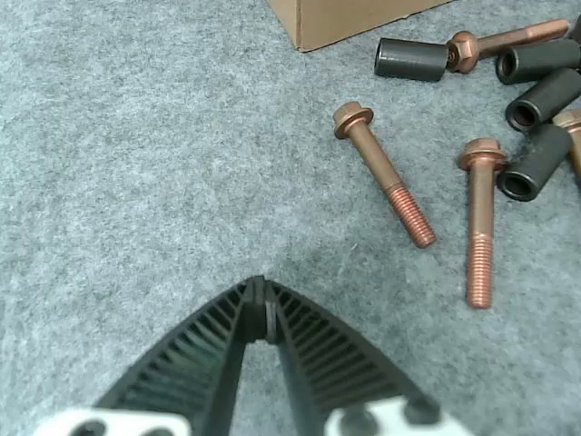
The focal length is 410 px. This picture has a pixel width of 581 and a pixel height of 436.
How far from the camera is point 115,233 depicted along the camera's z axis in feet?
0.61

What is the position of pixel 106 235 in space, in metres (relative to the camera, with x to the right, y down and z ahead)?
(-0.082, 0.008, 0.184)

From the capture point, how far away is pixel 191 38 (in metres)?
0.23

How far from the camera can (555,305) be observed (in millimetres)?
170

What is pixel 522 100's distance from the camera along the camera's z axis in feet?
0.63

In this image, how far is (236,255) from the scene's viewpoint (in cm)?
18.0

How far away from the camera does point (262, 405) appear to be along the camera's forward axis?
15.6 cm

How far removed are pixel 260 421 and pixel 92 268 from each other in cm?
9.5

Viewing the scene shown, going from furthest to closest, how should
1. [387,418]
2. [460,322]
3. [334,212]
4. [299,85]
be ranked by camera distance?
1. [299,85]
2. [334,212]
3. [460,322]
4. [387,418]

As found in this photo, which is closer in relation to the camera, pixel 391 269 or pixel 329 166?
pixel 391 269

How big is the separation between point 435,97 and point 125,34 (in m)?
0.17

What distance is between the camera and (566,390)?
157mm

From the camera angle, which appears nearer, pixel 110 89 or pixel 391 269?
pixel 391 269

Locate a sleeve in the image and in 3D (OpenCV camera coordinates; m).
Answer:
(412, 60), at (0.062, -0.079, 0.206)

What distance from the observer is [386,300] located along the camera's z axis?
171mm

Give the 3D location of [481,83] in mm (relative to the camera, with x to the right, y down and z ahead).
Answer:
(101, -71, 217)

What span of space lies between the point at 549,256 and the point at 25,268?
0.23m

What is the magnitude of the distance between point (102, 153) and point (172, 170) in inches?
1.43
